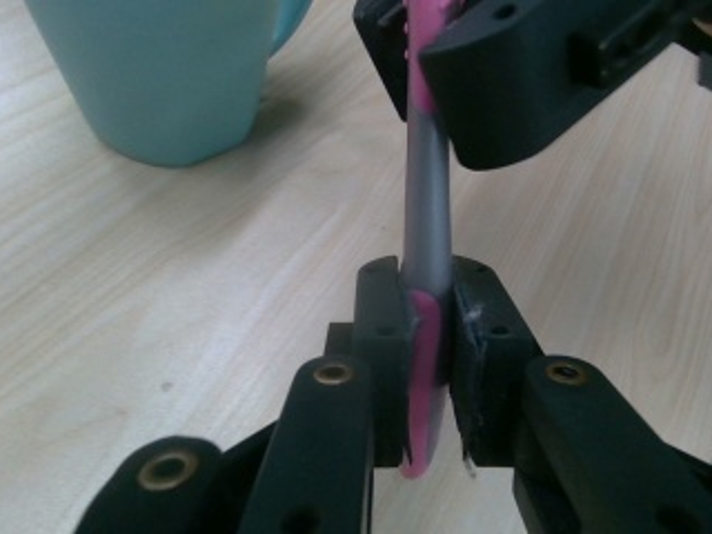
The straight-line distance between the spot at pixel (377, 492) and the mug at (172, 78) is 15.4 cm.
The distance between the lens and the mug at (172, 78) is 16.2 cm.
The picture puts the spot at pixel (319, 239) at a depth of 20.5 cm.
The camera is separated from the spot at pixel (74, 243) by 18.1 cm.
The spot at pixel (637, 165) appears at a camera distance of 28.1 cm.
